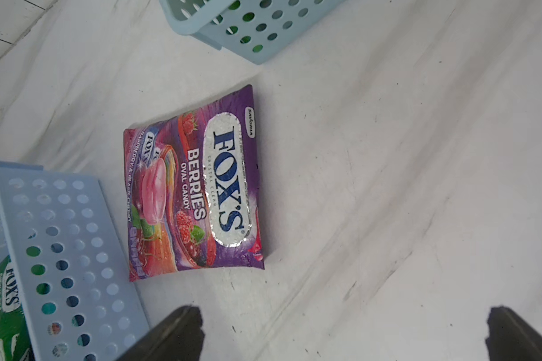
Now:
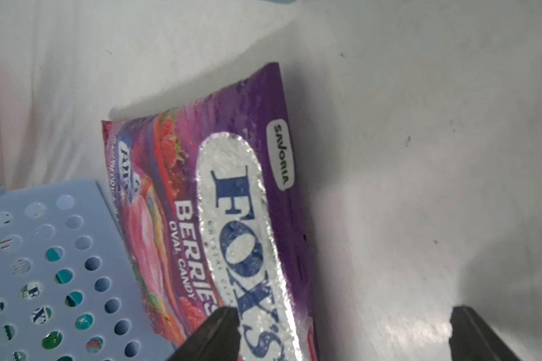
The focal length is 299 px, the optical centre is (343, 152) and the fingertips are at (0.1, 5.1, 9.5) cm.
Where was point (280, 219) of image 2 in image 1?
[247, 149]
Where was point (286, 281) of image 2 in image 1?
[247, 180]
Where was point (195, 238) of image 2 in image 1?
[198, 167]
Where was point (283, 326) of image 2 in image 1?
[243, 205]
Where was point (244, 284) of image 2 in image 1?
[224, 185]
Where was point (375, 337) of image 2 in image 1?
[290, 218]
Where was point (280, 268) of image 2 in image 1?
[245, 173]
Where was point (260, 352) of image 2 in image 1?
[227, 228]
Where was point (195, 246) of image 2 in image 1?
[197, 172]
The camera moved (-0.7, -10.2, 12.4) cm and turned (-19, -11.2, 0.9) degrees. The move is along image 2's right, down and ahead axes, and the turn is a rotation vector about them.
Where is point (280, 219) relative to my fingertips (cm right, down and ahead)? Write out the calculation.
Same point in image 1: (247, 149)
Lens distortion: small
With the camera's turn undone = (247, 149) rotated by (19, 11.2, -0.9) degrees = (304, 49)
Shift in y = 49 − 219 = -170 px
Pixels from centre = 49 − 152 = -103 px
Depth = (focal length × move down − pixels from centre × move ahead) ÷ shift = (299 × (-10.2) − (-103) × 12.4) ÷ (-170) = (-3049.8 − (-1277.2)) ÷ (-170) = -1772.6 ÷ (-170) = 10.4 cm
Right of the camera = (x − centre x) × depth ÷ focal length = (280 − 343) × 10.4 ÷ 299 = -2.2 cm
Down from the camera = (y − centre y) × depth ÷ focal length = (219 − 152) × 10.4 ÷ 299 = 2.3 cm
Offset = (right, down, depth) − fingertips = (-2.2, 2.3, 10.4) − (0.1, 5.1, 9.5) = (-2.3, -2.8, 0.9) cm
Between the fingers? no
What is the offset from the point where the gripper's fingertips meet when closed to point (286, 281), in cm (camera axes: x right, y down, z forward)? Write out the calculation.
Same point in image 1: (247, 180)
Lens distortion: small
With the camera's turn undone = (247, 180) rotated by (19, 11.2, -0.9) degrees = (307, 81)
Shift in y = 81 − 281 = -200 px
Pixels from centre = 81 − 152 = -71 px
Depth = (focal length × move down − pixels from centre × move ahead) ÷ shift = (299 × (-10.2) − (-71) × 12.4) ÷ (-200) = (-3049.8 − (-880.4)) ÷ (-200) = -2169.4 ÷ (-200) = 10.8 cm
Right of the camera ≈ -2.1 cm
Down from the camera ≈ 4.3 cm
Offset = (right, down, depth) − fingertips = (-2.1, 4.3, 10.8) − (0.1, 5.1, 9.5) = (-2.2, -0.8, 1.3) cm
Between the fingers? maybe
